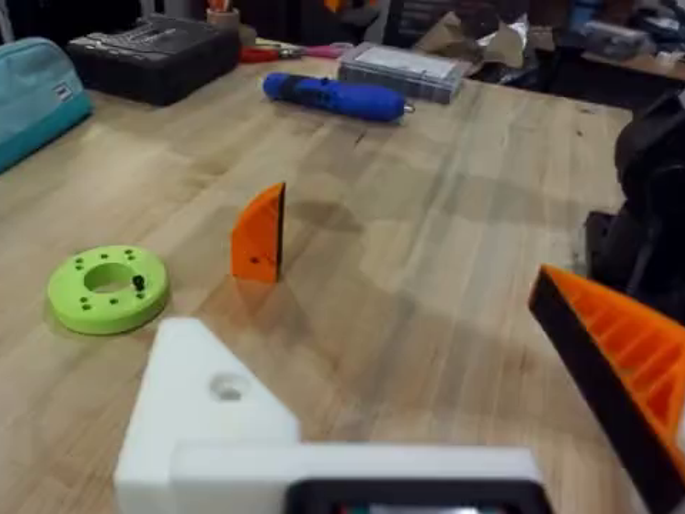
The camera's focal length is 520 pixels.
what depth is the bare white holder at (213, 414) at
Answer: 5.4 in
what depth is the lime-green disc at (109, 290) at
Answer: 15.7 in
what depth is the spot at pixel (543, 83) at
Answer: 62.5 in
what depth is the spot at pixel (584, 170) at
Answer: 26.7 in
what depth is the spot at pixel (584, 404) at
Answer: 14.8 in
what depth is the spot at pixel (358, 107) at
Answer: 28.4 in
